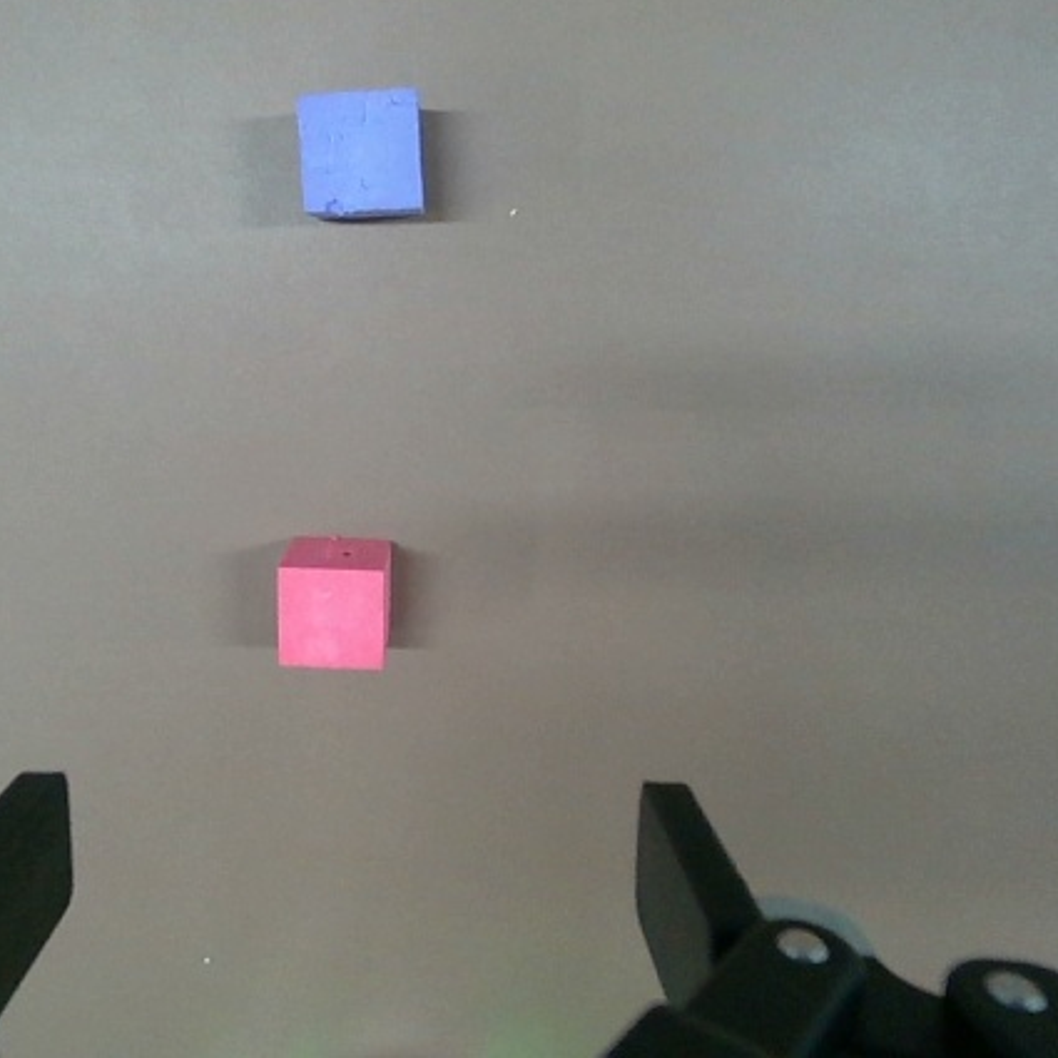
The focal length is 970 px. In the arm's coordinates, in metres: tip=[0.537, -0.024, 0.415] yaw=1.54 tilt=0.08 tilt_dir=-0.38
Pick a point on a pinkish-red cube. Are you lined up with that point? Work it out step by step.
Pinkish-red cube: at (334, 603)
Going straight down, the gripper lands at: (419, 458)
Gap right in the picture ≈ -0.047 m
Gap up in the picture ≈ -0.073 m
Picture right, in the arm's axes = (cos(yaw), sin(yaw)) = (cos(1.54), sin(1.54)) = (0.031, 1.000)
Picture up, in the arm's axes = (-sin(yaw), cos(yaw)) = (-1.000, 0.031)
Move = gap right · picture right + gap up · picture up = -0.047 · (0.031, 1.000) + (-0.073) · (-1.000, 0.031) = (0.072, -0.049) m
Target = tip + move = (0.537, -0.024) + (0.072, -0.049) = (0.609, -0.073) m
Length of the move = √(0.072² + (-0.049)²) = 0.087 m
Lined up (within 0.02 m)? 0.087 ≥ 0.02, so no
